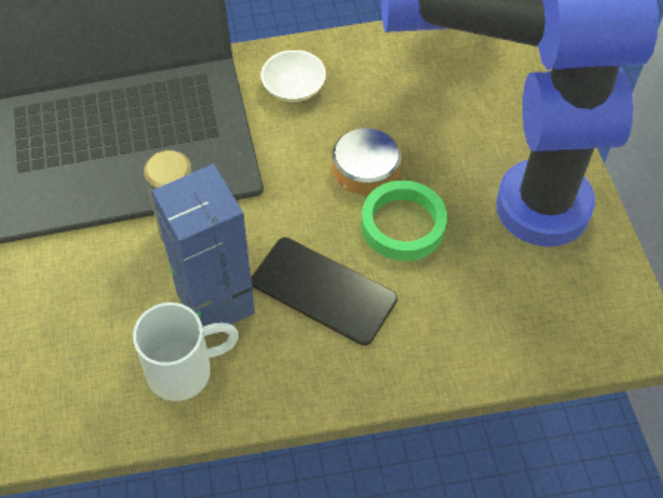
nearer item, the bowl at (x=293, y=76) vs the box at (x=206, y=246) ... box
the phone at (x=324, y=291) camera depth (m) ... 1.14
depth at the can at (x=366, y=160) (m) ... 1.21
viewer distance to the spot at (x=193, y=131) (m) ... 1.26
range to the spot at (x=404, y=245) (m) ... 1.16
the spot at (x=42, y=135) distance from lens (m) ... 1.25
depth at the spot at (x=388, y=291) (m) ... 1.14
